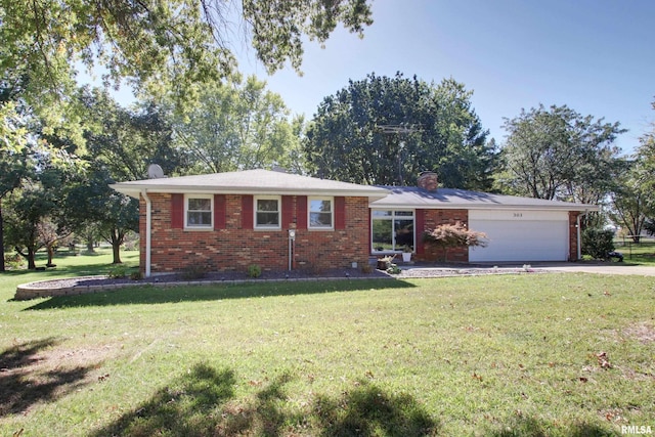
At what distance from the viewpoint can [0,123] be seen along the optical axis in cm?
535

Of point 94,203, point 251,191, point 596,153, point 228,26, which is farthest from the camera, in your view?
point 596,153

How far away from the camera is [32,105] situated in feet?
27.8

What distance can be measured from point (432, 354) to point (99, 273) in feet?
49.1

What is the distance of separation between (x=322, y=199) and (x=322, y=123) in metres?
17.0

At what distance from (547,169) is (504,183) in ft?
12.6

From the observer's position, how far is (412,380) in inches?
136

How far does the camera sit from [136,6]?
6.71 meters

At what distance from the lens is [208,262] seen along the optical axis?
36.6 feet

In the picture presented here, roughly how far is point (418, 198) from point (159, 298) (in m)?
12.5

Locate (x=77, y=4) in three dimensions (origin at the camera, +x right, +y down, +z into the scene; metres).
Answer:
(-4.57, -3.91, 6.49)

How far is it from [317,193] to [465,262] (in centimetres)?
835

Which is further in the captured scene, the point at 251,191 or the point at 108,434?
the point at 251,191

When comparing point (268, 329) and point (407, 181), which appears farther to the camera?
point (407, 181)

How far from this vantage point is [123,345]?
4.71 metres

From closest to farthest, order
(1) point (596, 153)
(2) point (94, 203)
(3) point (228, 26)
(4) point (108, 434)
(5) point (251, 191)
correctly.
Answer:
1. (4) point (108, 434)
2. (3) point (228, 26)
3. (5) point (251, 191)
4. (2) point (94, 203)
5. (1) point (596, 153)

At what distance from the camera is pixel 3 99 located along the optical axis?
728 inches

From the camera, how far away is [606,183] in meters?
26.7

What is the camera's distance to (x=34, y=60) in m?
7.29

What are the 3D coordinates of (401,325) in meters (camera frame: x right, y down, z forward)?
(1.11, 1.61, 5.32)

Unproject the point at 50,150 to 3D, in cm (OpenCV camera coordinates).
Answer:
(-517, -126, 664)

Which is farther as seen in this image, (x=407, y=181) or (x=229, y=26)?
(x=407, y=181)

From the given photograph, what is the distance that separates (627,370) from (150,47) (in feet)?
29.9
